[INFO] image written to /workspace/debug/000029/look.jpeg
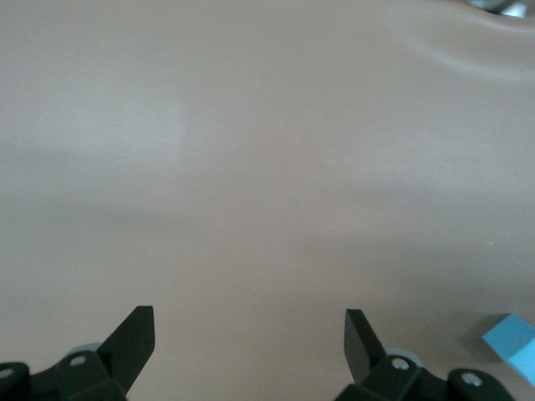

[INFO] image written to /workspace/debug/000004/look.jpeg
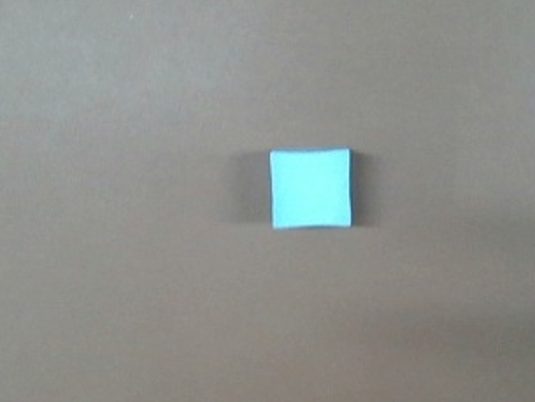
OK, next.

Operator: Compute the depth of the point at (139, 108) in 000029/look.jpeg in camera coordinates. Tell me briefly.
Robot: I'd say 0.485 m.
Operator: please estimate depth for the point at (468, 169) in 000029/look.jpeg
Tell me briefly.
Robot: 0.477 m, roughly.
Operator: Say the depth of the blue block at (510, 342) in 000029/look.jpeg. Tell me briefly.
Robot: Close to 0.473 m.
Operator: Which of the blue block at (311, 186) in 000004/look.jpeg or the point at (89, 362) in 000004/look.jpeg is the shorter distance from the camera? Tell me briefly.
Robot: The blue block at (311, 186) in 000004/look.jpeg is closest.
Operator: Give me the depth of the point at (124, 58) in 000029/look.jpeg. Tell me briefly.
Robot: Estimated at 0.476 m.
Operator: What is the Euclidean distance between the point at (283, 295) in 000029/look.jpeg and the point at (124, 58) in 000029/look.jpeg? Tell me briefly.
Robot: 0.433 m
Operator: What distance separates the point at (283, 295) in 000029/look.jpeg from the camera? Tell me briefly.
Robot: Around 0.511 m.
